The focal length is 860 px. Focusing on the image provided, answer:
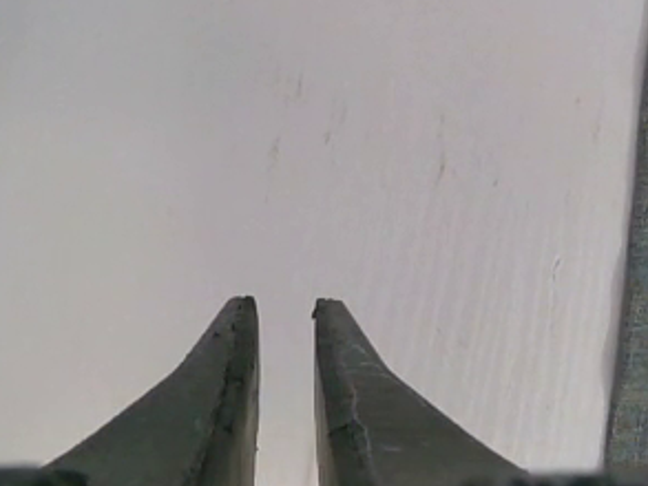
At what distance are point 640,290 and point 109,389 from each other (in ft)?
0.531

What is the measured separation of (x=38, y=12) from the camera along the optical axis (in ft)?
0.758

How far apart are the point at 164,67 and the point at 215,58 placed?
0.014 m

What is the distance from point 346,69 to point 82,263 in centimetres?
9.3

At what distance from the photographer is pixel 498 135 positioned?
0.255 m

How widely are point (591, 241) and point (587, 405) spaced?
5.1cm

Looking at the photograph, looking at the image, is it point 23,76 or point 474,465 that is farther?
point 23,76

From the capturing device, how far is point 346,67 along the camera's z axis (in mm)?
246

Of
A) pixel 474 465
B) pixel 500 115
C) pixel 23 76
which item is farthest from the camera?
pixel 500 115

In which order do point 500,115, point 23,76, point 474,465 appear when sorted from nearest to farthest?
point 474,465 < point 23,76 < point 500,115

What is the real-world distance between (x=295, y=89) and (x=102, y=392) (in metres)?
0.102

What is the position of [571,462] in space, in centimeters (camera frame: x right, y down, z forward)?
(7.6, 6.8, 27.0)

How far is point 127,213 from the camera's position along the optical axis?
24.1 centimetres

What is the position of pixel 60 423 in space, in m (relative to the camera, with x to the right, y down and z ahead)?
(-0.075, 0.051, 0.244)

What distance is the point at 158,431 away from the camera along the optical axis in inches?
3.49

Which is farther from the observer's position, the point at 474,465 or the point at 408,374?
the point at 408,374

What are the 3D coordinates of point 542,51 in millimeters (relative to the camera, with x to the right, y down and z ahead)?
(65, -57, 255)

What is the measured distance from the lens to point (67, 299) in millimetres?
241

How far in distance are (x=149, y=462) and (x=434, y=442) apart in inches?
1.09

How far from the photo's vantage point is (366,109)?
0.815 feet

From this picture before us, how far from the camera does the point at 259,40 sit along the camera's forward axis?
24.1 centimetres

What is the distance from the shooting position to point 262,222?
9.73 inches

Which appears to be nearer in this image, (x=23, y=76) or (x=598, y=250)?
(x=23, y=76)
